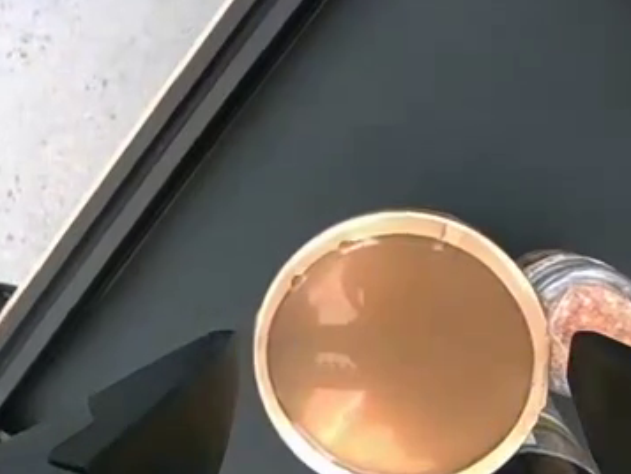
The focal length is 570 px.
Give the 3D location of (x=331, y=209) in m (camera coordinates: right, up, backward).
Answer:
(0.006, 0.010, -0.216)

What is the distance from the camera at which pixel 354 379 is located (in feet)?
0.338

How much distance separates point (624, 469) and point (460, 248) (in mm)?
44

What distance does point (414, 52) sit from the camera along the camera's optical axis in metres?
0.208

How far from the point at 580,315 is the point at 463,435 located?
0.069 m

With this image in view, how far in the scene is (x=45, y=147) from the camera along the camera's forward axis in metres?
1.114

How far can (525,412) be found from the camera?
98mm

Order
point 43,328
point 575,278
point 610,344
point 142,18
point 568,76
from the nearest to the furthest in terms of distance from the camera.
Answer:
point 610,344
point 575,278
point 568,76
point 43,328
point 142,18

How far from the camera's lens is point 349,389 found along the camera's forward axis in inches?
4.06

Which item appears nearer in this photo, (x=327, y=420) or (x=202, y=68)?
(x=327, y=420)

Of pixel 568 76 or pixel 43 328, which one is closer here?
pixel 568 76

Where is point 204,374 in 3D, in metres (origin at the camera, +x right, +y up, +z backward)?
(-0.016, -0.020, -0.086)

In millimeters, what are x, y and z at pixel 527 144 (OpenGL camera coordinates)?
(77, 33, -203)

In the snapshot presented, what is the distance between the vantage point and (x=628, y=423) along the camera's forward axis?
0.274 feet

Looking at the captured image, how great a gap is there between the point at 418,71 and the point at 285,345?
0.451 feet

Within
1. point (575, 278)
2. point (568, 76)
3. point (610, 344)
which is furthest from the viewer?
point (568, 76)

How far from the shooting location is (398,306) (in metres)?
0.101

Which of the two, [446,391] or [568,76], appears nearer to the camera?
[446,391]

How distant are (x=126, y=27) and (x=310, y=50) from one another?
96.6 centimetres

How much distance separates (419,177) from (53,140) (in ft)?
3.453

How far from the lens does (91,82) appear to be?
3.567ft

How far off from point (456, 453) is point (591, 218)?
132mm

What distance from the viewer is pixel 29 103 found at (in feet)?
3.663
